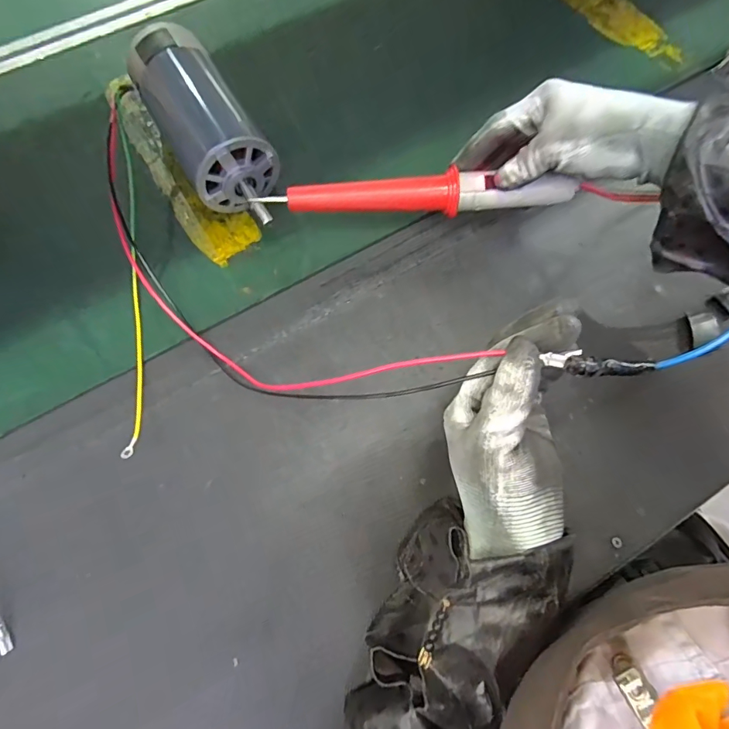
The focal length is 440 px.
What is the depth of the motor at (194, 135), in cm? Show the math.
Edge pixels: (141, 29), (270, 222)
True size ≈ 22.1 cm
Apparent size = √((270 - 141)² + (222 - 29)²) = 232 px
Depth = focal length × true size / apparent size = 440 × 22.1 / 232 = 41.9 cm
